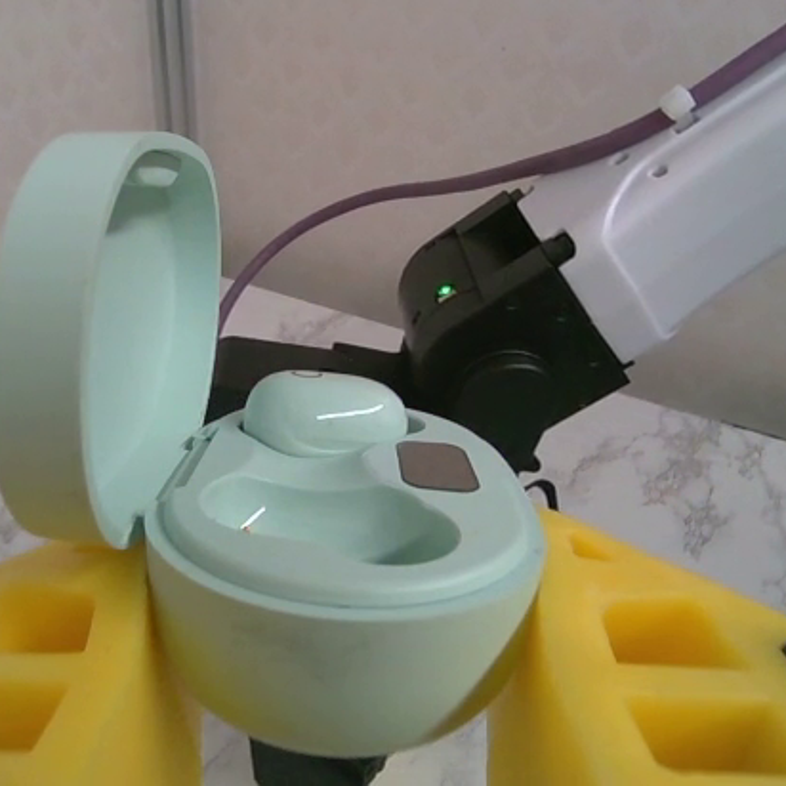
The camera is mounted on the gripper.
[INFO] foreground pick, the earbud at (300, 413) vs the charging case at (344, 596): the charging case
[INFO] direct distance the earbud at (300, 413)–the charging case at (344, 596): 3 cm
